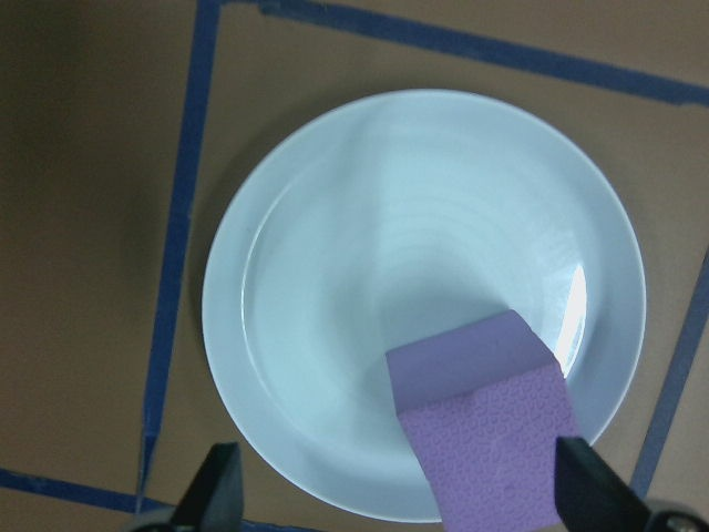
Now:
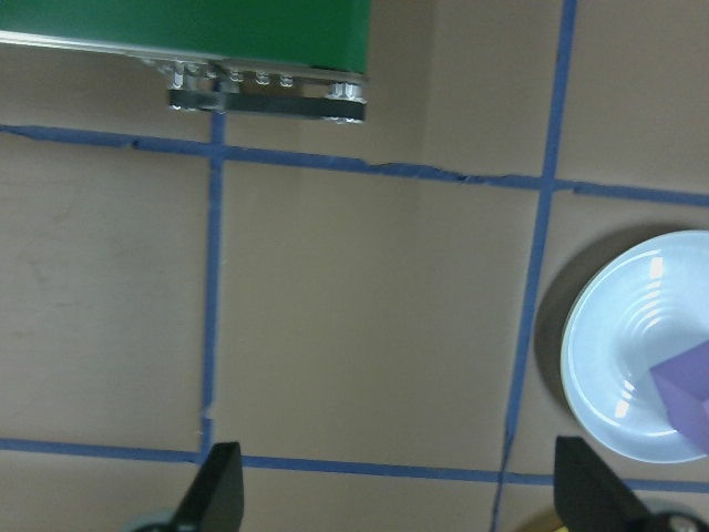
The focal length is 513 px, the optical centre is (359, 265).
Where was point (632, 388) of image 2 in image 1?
[359, 379]
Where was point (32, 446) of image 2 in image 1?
out of view
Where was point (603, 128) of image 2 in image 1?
out of view
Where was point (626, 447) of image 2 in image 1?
[334, 481]
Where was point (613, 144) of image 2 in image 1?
out of view
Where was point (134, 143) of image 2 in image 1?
out of view
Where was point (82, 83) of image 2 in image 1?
out of view
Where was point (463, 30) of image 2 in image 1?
out of view
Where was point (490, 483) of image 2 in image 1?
[120, 510]
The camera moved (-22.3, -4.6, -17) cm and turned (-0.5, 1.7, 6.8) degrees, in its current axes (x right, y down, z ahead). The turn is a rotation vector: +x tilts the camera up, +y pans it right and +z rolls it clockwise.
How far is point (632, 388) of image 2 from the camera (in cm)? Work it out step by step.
In image 1: (359, 379)
Lens distortion: small
With the camera's turn undone = (359, 379) rotated by (0.5, -1.7, -6.8) degrees = (357, 374)
Shift in x = 357 - 632 = -275 px
Pixels from centre = 357 - 359 = -2 px
Depth = (focal length * move right - pixels from centre * move ahead) / shift = (513 * (-22.3) - (-2) * (-17)) / (-275) = (-11439.9 - 34) / (-275) = -11473.9 / (-275) = 41.7 cm
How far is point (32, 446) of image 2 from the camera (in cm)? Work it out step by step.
In image 1: out of view, so can't triangulate
Estimated depth ~ 40.8 cm
